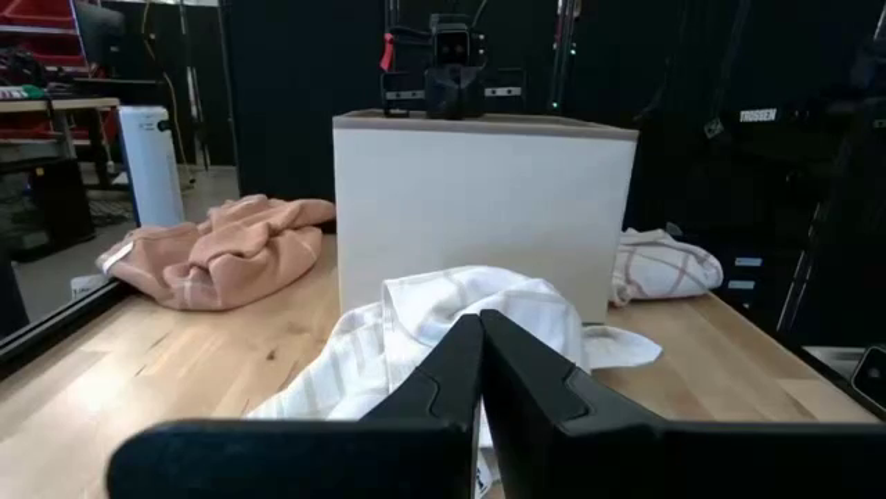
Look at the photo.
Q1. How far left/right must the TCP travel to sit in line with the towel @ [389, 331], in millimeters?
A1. 53 mm to the left

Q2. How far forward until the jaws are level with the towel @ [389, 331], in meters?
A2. 0.199 m

